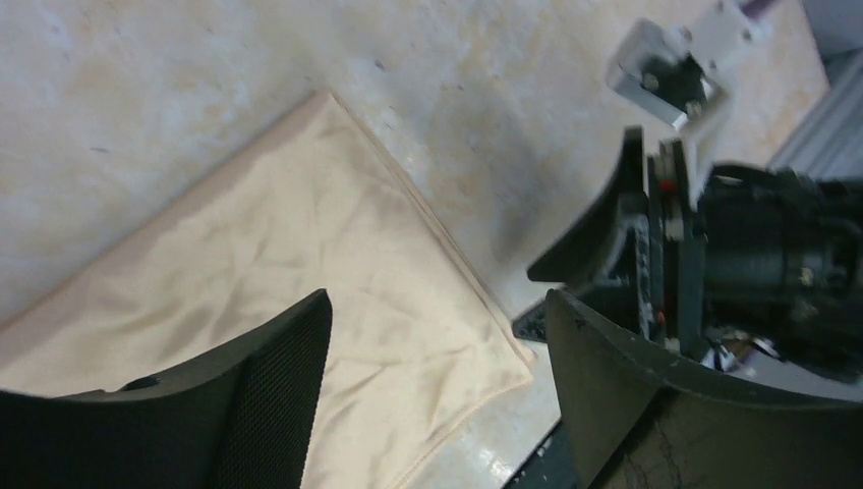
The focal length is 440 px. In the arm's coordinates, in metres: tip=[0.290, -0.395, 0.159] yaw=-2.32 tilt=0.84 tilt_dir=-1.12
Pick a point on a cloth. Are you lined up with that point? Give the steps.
Cloth: pixel (303, 221)
Where the gripper would land if lowered vertically: (355, 253)
Offset right in the picture ≈ -0.031 m
Offset up in the picture ≈ 0.022 m
Picture right, in the arm's axes = (cos(yaw), sin(yaw)) = (cos(-2.32), sin(-2.32)) = (-0.681, -0.732)
Picture up, in the arm's axes = (-sin(yaw), cos(yaw)) = (0.732, -0.681)
Move = offset right × picture right + offset up × picture up = -0.031 × (-0.681, -0.732) + 0.022 × (0.732, -0.681) = (0.037, 0.008) m
Target = tip + move = (0.290, -0.395) + (0.037, 0.008) = (0.327, -0.387) m
Distance to move = √(0.037² + 0.008²) = 0.038 m
Lined up (within 0.02 m)? 0.038 ≥ 0.02, so no
